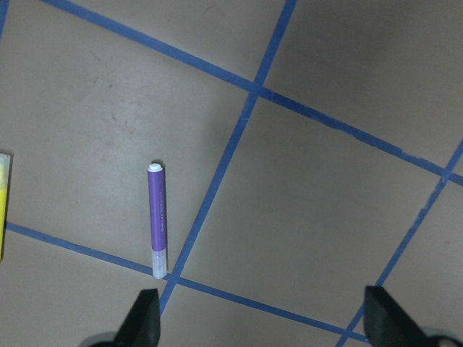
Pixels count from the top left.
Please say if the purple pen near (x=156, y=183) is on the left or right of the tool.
left
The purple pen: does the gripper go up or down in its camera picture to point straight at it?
up
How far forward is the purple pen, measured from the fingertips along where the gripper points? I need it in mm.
193 mm
